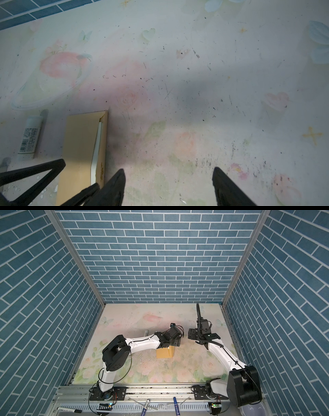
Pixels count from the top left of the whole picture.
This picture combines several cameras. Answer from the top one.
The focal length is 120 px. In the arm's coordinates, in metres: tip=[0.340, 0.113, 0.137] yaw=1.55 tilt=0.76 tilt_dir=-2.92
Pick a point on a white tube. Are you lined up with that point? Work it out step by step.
White tube: pixel (30, 137)
Going straight down, the gripper lands at: (181, 156)
Offset right in the image ≈ -0.346 m
Offset up in the image ≈ 0.036 m
Image right, in the arm's axes = (cos(yaw), sin(yaw)) = (cos(1.55), sin(1.55)) = (0.021, 1.000)
Image up, in the arm's axes = (-sin(yaw), cos(yaw)) = (-1.000, 0.021)
Move = offset right * image right + offset up * image up = -0.346 * (0.021, 1.000) + 0.036 * (-1.000, 0.021) = (-0.043, -0.345) m
Goal = tip + move = (0.340, 0.113) + (-0.043, -0.345) = (0.297, -0.232) m
Length of the move = sqrt((-0.043)^2 + (-0.345)^2) = 0.348 m
Lined up (within 0.02 m)? 0.348 >= 0.02, so no
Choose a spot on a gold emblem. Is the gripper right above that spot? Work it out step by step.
Gold emblem: pixel (101, 171)
Going straight down, the gripper lands at: (181, 156)
Offset right in the image ≈ -0.160 m
Offset up in the image ≈ -0.028 m
Image right, in the arm's axes = (cos(yaw), sin(yaw)) = (cos(1.55), sin(1.55)) = (0.021, 1.000)
Image up, in the arm's axes = (-sin(yaw), cos(yaw)) = (-1.000, 0.021)
Move = offset right * image right + offset up * image up = -0.160 * (0.021, 1.000) + (-0.028) * (-1.000, 0.021) = (0.025, -0.161) m
Goal = tip + move = (0.340, 0.113) + (0.025, -0.161) = (0.365, -0.048) m
Length of the move = sqrt(0.025^2 + (-0.161)^2) = 0.163 m
Lined up (within 0.02 m)? 0.163 >= 0.02, so no
